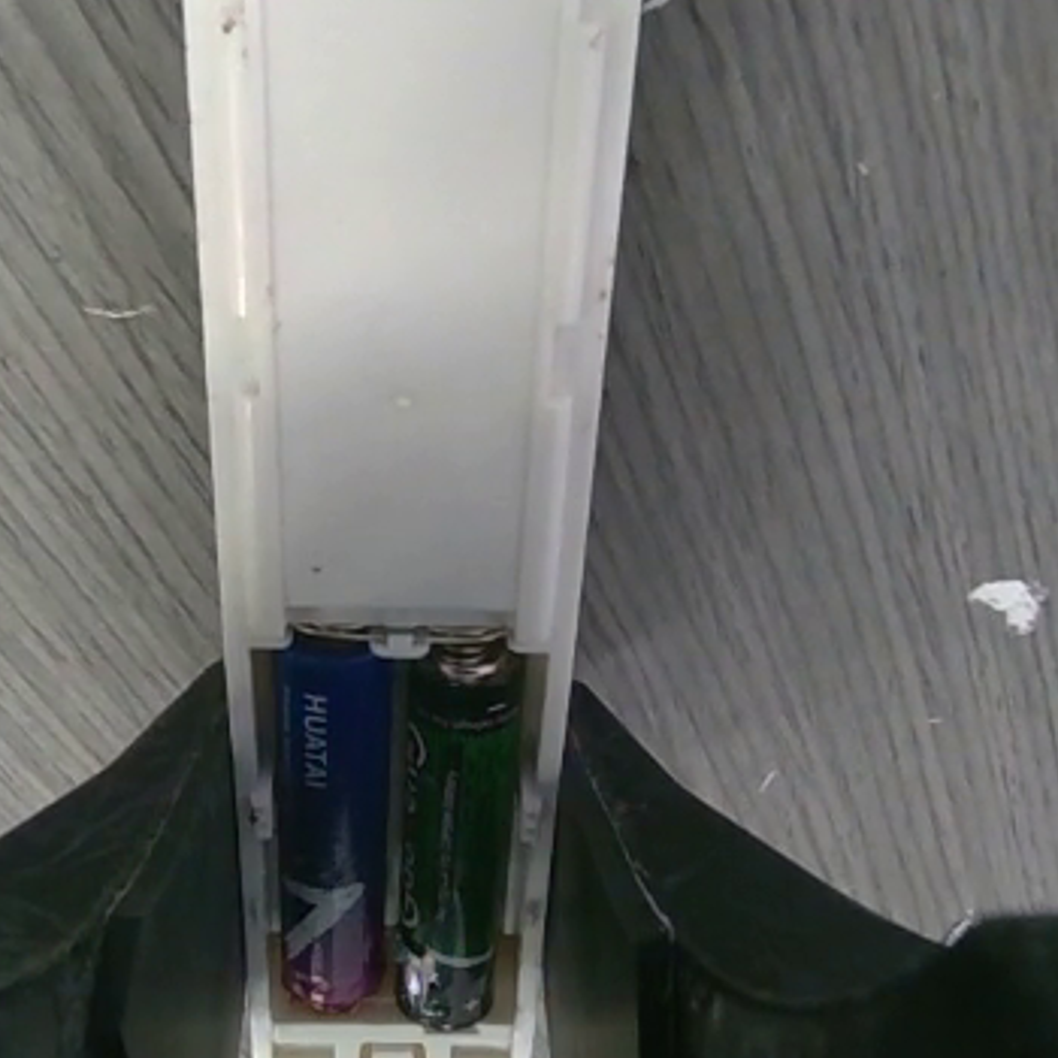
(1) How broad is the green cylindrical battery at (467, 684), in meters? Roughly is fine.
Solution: 0.01
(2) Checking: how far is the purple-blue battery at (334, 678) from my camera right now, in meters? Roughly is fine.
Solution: 0.11
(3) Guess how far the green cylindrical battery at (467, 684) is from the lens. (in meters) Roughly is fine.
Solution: 0.11
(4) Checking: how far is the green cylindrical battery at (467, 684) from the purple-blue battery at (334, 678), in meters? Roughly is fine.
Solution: 0.01
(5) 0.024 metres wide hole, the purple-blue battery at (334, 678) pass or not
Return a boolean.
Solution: True
